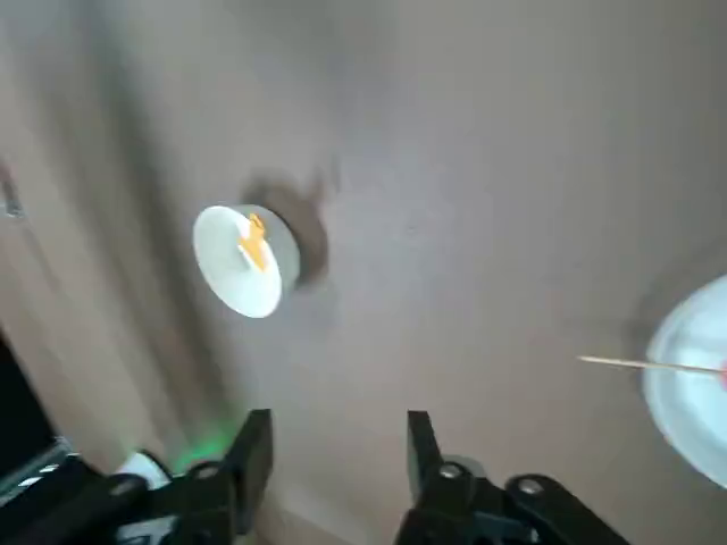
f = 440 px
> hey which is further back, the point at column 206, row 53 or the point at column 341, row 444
The point at column 341, row 444.
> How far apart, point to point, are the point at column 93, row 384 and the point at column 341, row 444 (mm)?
736 mm.
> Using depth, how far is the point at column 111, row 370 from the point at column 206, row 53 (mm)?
724 mm.
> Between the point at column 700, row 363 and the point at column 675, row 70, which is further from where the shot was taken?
The point at column 700, row 363.
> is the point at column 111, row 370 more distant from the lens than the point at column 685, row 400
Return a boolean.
True
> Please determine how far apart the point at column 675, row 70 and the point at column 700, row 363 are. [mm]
179 mm.
